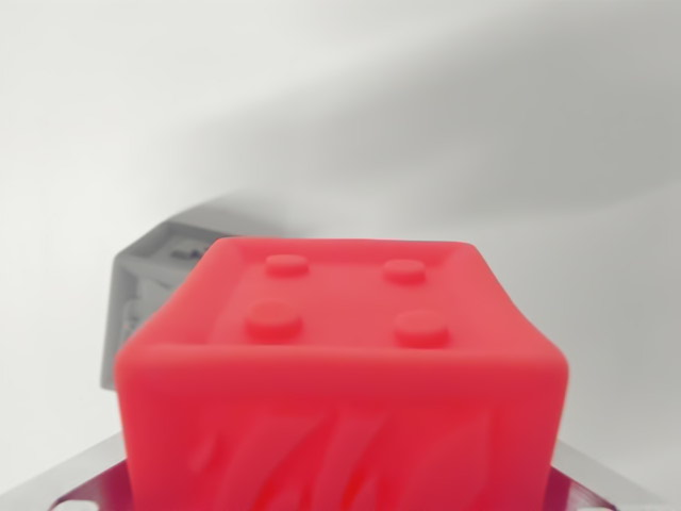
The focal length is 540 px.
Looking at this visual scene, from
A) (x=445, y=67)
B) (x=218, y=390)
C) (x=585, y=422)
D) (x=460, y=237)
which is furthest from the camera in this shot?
(x=585, y=422)

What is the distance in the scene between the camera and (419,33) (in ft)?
0.713

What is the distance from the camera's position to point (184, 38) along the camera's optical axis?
219 mm

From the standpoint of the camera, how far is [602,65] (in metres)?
0.220

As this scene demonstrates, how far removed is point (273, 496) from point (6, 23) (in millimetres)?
231

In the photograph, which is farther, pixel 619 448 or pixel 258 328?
pixel 619 448

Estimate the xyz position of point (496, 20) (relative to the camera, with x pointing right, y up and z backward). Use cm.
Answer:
(5.8, 9.4, -21.6)

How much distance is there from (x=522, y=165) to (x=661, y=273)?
0.082m

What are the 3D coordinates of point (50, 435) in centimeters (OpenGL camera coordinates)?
(-15.1, -9.0, -27.4)

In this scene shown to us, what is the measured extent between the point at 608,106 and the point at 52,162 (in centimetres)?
23.6

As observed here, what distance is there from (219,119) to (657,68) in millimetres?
181

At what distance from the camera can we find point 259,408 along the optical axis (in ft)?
0.222

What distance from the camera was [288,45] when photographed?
219mm

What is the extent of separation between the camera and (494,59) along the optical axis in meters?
0.220

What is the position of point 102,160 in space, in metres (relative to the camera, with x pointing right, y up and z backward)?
(-0.106, 0.042, -0.233)

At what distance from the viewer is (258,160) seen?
23.3 centimetres

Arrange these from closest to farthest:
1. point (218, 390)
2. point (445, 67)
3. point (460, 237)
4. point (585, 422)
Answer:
point (218, 390), point (445, 67), point (460, 237), point (585, 422)

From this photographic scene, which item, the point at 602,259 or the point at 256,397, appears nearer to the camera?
the point at 256,397

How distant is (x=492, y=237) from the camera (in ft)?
0.793

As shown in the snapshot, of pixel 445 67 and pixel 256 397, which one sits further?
pixel 445 67

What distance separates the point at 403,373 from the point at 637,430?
253mm

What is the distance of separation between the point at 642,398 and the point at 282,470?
248 mm

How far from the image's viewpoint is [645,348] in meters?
0.256
